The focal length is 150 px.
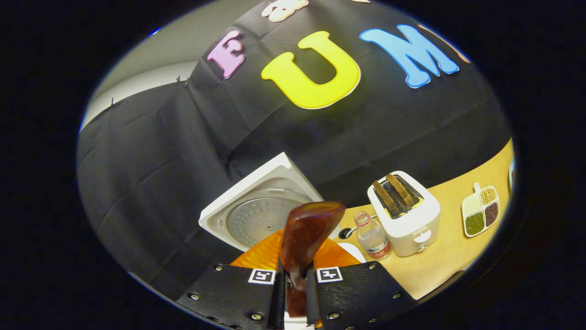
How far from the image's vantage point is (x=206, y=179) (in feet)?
2.254

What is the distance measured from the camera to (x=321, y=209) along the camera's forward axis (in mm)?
71

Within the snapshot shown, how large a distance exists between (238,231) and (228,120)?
23.47 inches

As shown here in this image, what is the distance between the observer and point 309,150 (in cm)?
56.2

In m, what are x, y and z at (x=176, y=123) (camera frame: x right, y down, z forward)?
(-0.639, -0.275, 0.581)

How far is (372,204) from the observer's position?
0.980 feet

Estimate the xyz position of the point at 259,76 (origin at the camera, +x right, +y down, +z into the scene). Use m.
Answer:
(-0.140, -0.420, 0.482)

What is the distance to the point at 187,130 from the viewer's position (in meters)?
0.618

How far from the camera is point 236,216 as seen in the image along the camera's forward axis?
0.202 metres

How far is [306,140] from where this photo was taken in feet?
1.791

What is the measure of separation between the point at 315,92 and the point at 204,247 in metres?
1.023

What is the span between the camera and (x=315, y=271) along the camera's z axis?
0.232 feet

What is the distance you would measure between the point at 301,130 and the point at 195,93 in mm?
675

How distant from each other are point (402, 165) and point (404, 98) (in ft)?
0.864

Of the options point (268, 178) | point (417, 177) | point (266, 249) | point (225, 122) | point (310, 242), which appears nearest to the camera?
point (310, 242)

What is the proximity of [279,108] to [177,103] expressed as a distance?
640 mm

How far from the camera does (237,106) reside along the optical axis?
57.6 centimetres

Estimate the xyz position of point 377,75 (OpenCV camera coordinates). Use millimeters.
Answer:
(263, -334, 325)

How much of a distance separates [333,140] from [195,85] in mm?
836

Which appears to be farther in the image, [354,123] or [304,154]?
[304,154]

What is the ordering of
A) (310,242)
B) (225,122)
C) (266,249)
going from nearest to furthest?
1. (310,242)
2. (266,249)
3. (225,122)

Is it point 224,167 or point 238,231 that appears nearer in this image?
point 238,231

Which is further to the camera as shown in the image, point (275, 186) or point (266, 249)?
point (275, 186)
